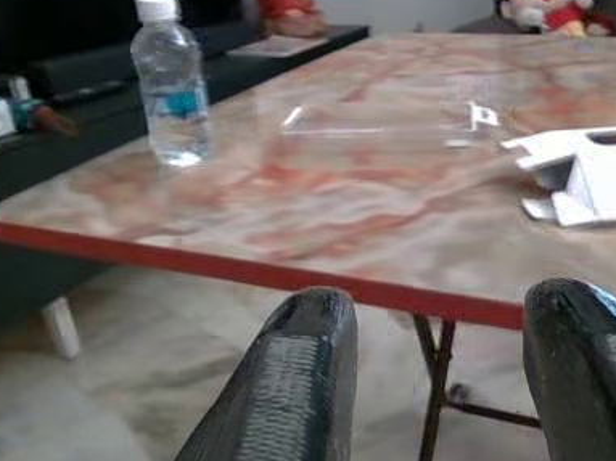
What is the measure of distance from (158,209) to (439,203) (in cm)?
20.0

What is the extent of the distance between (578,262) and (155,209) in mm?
293

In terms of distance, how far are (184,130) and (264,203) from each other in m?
0.13

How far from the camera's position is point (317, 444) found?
6.0 centimetres

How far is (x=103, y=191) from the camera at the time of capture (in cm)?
53.0

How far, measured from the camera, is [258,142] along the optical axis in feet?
2.03

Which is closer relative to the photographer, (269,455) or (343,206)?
(269,455)

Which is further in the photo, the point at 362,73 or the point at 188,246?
the point at 362,73

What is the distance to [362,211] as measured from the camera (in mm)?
447

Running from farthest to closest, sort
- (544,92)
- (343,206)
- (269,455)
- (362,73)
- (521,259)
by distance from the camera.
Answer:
(362,73)
(544,92)
(343,206)
(521,259)
(269,455)

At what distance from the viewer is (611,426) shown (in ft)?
0.20

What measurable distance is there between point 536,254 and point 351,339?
0.993ft

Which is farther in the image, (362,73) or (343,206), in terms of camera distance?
(362,73)

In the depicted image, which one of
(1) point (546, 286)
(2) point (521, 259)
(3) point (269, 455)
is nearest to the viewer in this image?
(3) point (269, 455)

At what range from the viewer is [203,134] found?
0.58 meters

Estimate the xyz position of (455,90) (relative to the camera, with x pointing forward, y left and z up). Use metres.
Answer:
(0.742, -0.171, 0.162)

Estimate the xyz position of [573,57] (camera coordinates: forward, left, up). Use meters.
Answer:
(0.884, -0.372, 0.245)

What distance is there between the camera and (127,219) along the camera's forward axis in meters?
0.47

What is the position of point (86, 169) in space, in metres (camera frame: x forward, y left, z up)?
(0.586, 0.187, 0.052)

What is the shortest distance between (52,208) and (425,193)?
0.901 feet

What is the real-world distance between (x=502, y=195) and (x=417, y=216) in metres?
0.07

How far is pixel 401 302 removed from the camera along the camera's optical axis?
0.35 metres

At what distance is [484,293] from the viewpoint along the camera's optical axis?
334 mm
